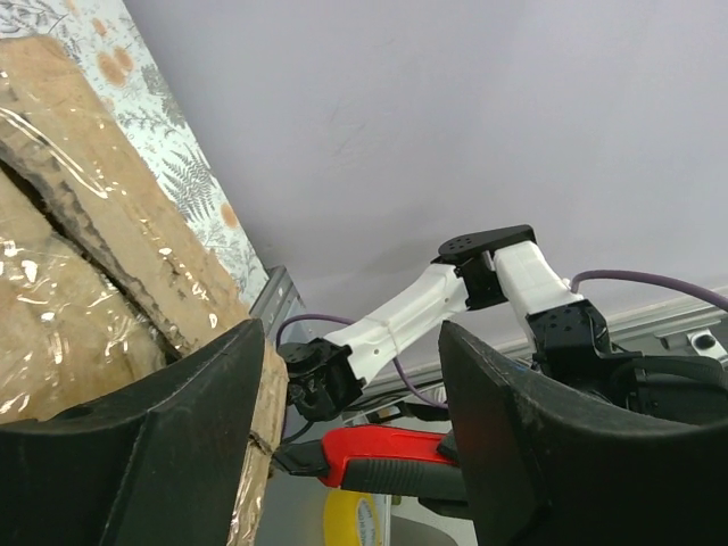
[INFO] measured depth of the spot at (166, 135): 581 mm
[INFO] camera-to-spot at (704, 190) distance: 669 mm
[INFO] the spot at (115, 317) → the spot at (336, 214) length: 624 mm
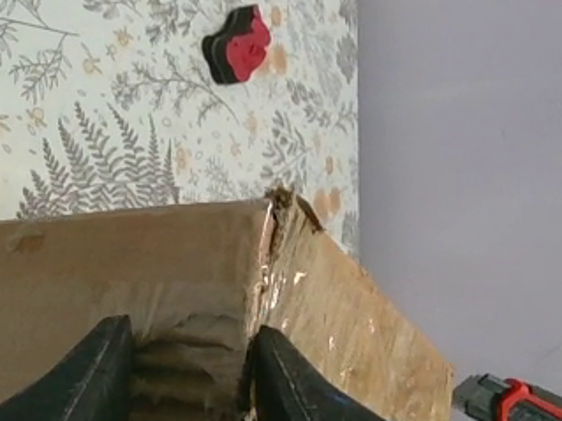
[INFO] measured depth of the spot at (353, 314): 200 mm
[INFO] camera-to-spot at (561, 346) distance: 763 mm
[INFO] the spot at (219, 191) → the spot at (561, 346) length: 438 mm
